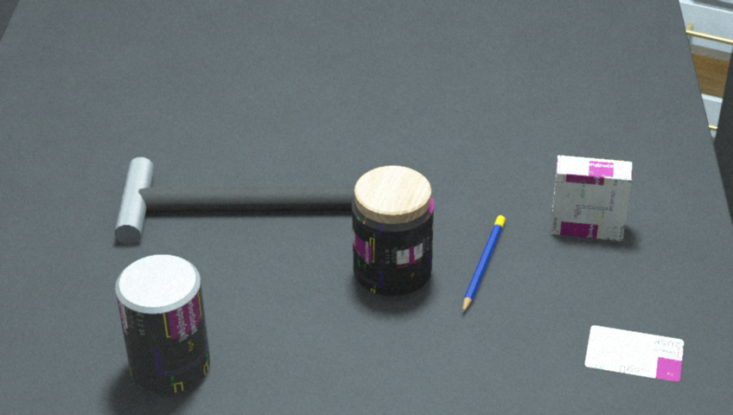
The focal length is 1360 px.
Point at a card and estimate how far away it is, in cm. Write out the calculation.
Location: (634, 354)
Opposite edges: (589, 345), (681, 361)
Size in pixels = √((681 − 589)² + (361 − 345)²) = 93 px
Real size ≈ 8.5 cm
Depth = focal length × real size ÷ size in pixels = 1360 × 8.5 ÷ 93 = 124.3 cm
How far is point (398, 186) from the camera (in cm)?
128.3
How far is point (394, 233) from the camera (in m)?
1.266
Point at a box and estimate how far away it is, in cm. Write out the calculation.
Location: (590, 198)
Opposite edges: (554, 194), (627, 201)
Size in pixels = √((627 − 554)² + (201 − 194)²) = 73 px
Real size ≈ 7.2 cm
Depth = focal length × real size ÷ size in pixels = 1360 × 7.2 ÷ 73 = 134.1 cm
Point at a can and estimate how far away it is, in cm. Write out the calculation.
Location: (163, 323)
Opposite edges: (152, 256), (177, 391)
Size in pixels = √((177 − 152)² + (391 − 256)²) = 137 px
Real size ≈ 12.5 cm
Depth = focal length × real size ÷ size in pixels = 1360 × 12.5 ÷ 137 = 124.1 cm
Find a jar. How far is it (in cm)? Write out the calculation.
Location: (392, 231)
Opposite edges: (392, 166), (392, 296)
Size in pixels = 296 − 166 = 130 px
Real size ≈ 12.5 cm
Depth = focal length × real size ÷ size in pixels = 1360 × 12.5 ÷ 130 = 130.8 cm
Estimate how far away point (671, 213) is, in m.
1.415
